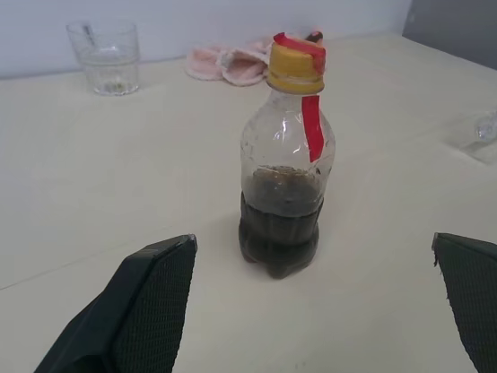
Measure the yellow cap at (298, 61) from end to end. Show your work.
Physical span: about 2.7 cm
Edges: (294, 93), (301, 40)
Span in the image = sqrt((301 - 294)^2 + (93 - 40)^2) = 53 px
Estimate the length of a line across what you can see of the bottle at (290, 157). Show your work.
Physical span: about 5.9 cm
Edges: (240, 148), (331, 165)
Span in the image = sqrt((331 - 240)^2 + (165 - 148)^2) = 93 px
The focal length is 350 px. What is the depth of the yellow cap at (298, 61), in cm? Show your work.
Distance from the camera = focal length * physical span / span in the image = 350 * 2.7 / 53 = 17.8 cm
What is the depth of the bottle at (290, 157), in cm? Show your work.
Distance from the camera = focal length * physical span / span in the image = 350 * 5.9 / 93 = 22.2 cm
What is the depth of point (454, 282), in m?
0.09
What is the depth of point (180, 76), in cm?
56.1
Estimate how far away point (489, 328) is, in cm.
7.7
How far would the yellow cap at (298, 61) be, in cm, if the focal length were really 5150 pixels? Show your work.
Distance from the camera = focal length * physical span / span in the image = 5150 * 2.7 / 53 = 262.4 cm
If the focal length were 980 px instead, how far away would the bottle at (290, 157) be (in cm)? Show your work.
Distance from the camera = focal length * physical span / span in the image = 980 * 5.9 / 93 = 62.2 cm
